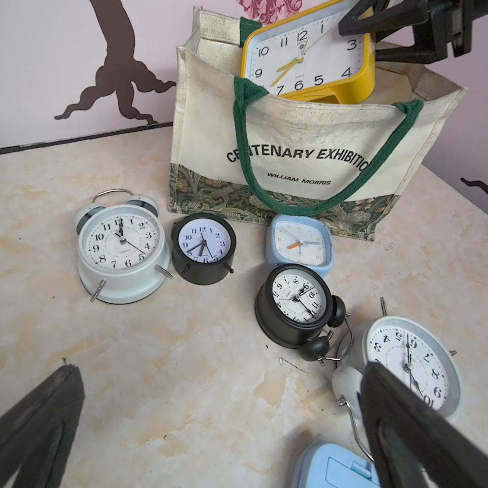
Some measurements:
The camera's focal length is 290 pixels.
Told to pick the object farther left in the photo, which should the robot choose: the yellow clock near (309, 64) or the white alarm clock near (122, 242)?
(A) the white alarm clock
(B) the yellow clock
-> (A) the white alarm clock
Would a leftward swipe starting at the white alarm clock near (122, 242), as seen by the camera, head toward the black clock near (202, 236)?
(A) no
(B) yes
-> (A) no
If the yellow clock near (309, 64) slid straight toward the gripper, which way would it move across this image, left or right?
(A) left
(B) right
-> (A) left
